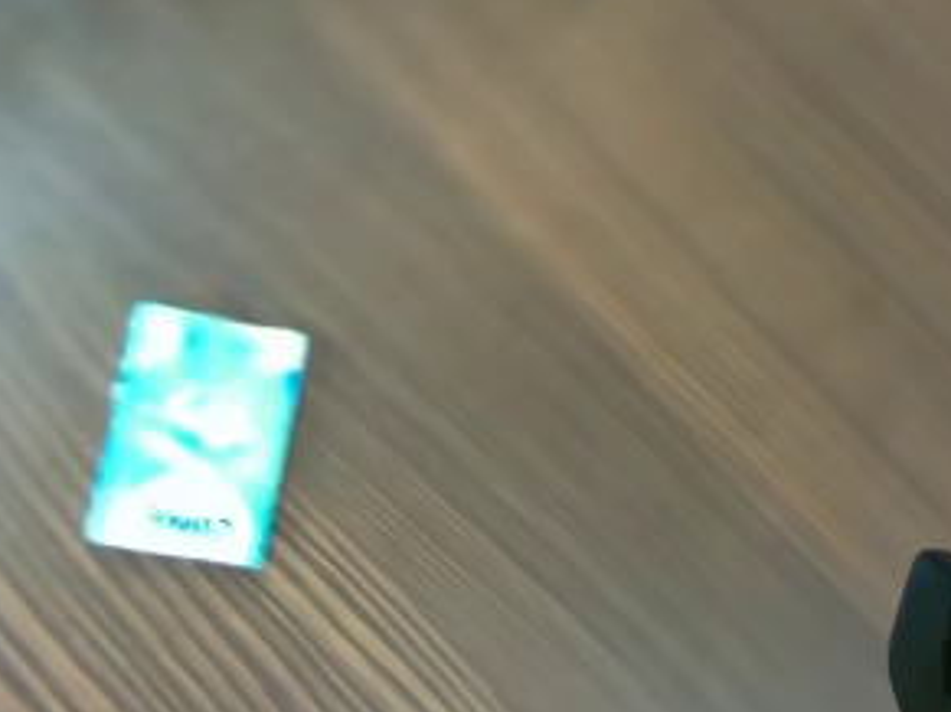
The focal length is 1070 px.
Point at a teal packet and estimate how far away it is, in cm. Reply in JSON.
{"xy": [194, 432], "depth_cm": 32.4}
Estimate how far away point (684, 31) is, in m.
0.431
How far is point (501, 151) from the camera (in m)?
0.399
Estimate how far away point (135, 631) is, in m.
0.334
